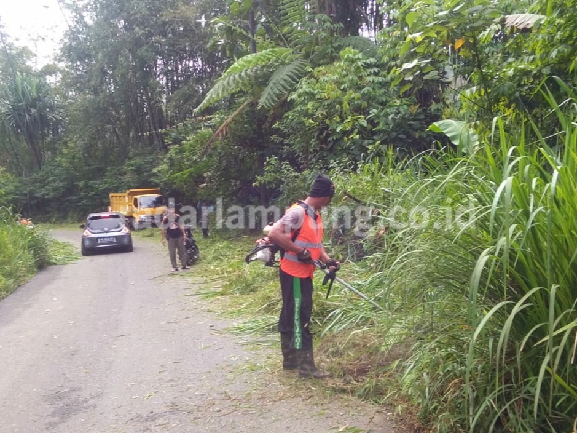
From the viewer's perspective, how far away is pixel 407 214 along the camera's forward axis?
4439 millimetres

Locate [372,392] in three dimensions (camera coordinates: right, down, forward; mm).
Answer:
(681, 1422, 4525)

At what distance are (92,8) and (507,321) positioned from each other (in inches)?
1376

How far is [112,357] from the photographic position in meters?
6.57

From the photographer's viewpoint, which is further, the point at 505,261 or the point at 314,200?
the point at 314,200

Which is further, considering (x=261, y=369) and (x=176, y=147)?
(x=176, y=147)

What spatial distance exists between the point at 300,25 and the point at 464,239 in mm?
12001

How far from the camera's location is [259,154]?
18.1 metres

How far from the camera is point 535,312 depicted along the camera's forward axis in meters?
3.12

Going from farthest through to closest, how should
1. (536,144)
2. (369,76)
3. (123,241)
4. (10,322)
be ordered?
(123,241) → (369,76) → (10,322) → (536,144)

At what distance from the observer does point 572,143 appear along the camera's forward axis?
3.27 m

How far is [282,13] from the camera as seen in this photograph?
614 inches

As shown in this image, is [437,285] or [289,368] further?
[289,368]

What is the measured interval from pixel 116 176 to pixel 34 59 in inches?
752

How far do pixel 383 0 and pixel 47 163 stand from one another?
133ft

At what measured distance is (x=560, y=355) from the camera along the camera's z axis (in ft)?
8.92

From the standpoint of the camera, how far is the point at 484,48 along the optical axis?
6.92 meters

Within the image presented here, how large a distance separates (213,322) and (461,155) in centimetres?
441

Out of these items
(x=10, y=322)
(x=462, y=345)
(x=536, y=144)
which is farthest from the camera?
(x=10, y=322)

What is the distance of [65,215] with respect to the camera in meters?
42.1

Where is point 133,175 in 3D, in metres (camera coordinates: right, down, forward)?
(-9.66, -2.54, 35.07)

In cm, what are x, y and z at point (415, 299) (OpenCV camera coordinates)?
(84, 55, 370)

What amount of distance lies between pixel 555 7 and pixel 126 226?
56.2ft
